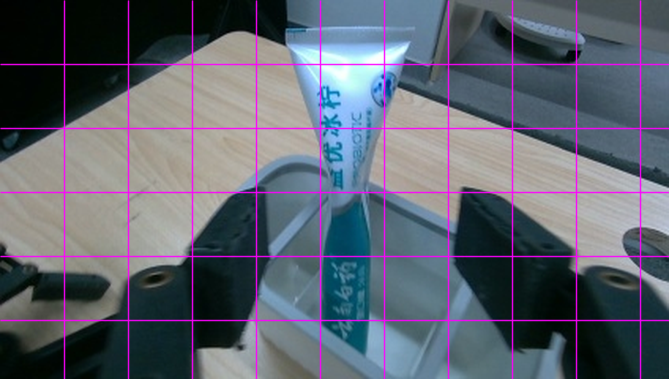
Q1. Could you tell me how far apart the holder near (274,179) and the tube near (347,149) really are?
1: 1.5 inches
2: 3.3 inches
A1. 2: 3.3 inches

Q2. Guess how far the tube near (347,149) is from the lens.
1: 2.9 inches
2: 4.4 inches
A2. 2: 4.4 inches

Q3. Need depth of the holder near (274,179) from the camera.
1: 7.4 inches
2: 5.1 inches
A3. 1: 7.4 inches

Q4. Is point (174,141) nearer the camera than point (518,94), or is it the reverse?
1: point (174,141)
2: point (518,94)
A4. 1: point (174,141)

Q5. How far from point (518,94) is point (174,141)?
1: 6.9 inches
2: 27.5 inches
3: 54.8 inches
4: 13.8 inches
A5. 3: 54.8 inches

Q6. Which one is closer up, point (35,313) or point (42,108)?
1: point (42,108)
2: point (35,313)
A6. 2: point (35,313)

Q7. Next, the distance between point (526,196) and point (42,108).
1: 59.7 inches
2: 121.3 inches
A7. 1: 59.7 inches

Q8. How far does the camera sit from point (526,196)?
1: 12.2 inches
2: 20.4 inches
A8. 1: 12.2 inches

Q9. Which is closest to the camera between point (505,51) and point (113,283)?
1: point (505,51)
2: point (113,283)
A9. 2: point (113,283)

